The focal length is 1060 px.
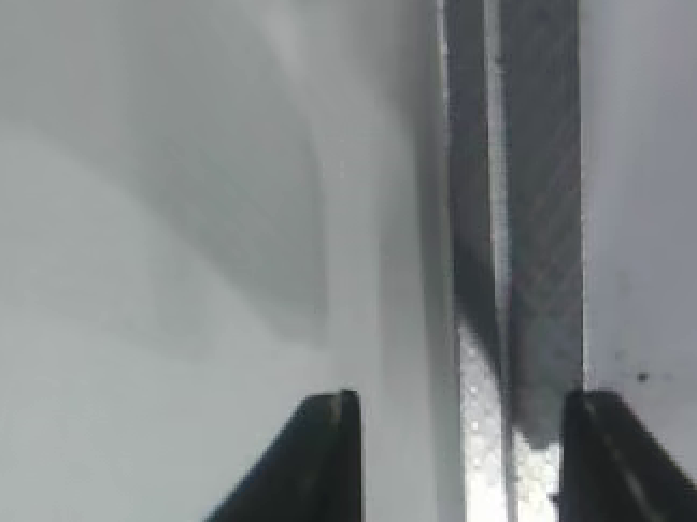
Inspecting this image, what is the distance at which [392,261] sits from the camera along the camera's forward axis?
152 mm

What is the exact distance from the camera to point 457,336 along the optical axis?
0.15 metres

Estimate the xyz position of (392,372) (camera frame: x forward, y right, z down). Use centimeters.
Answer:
(15.9, 0.7, 1.7)

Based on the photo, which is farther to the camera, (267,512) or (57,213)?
(57,213)

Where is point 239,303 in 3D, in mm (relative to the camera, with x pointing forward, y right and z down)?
(157, -16, 6)

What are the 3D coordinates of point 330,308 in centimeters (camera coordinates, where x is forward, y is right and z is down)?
(15.6, -0.3, 0.7)

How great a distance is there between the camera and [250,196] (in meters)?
0.15

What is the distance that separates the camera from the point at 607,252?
14.8 cm

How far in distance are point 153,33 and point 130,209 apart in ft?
0.08

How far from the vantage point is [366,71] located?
143 mm

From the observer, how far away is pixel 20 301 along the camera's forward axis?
0.16m

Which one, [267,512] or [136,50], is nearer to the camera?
[267,512]

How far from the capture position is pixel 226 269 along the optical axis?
0.15 meters

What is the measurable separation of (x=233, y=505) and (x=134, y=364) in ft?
0.24

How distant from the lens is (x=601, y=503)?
0.10 m

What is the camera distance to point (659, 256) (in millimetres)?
149

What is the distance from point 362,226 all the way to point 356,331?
0.02 meters

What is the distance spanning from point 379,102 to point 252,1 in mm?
22

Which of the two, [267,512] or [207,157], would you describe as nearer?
[267,512]

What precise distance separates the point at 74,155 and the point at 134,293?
0.02m

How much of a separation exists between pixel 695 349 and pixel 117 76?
0.300 ft
